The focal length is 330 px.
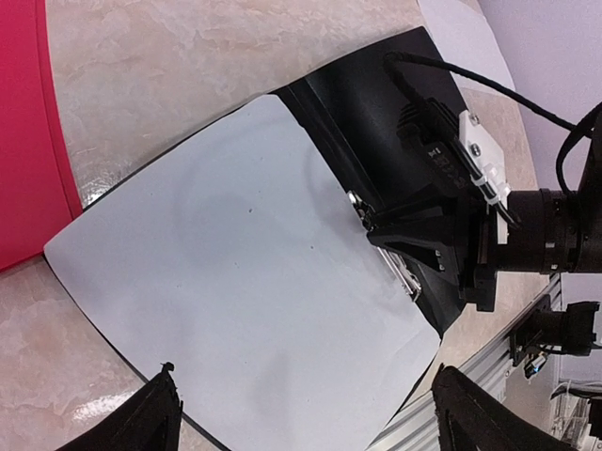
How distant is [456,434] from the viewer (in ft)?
0.253

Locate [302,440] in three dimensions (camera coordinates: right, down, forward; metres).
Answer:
(0.000, 0.172, 0.230)

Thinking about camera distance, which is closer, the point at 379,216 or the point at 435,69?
the point at 379,216

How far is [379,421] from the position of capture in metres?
0.268

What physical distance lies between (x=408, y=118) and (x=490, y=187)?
5.5cm

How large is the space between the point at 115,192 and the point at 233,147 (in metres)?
0.090

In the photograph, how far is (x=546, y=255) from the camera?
17.0cm

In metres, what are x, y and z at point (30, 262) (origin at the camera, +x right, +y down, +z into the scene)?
(-0.176, 0.024, 0.164)

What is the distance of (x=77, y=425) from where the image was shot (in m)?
0.163

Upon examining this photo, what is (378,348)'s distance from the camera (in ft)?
0.906

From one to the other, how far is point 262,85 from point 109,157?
13.8cm

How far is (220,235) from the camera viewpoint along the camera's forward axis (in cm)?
22.1

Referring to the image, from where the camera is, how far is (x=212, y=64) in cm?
24.2

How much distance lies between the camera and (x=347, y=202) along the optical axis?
278mm

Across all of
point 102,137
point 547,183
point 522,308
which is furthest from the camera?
point 547,183

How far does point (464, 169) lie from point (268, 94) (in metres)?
0.170

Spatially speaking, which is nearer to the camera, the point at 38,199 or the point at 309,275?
the point at 38,199

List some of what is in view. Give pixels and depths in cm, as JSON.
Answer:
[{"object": "metal clip", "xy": [398, 269], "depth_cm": 29.9}]
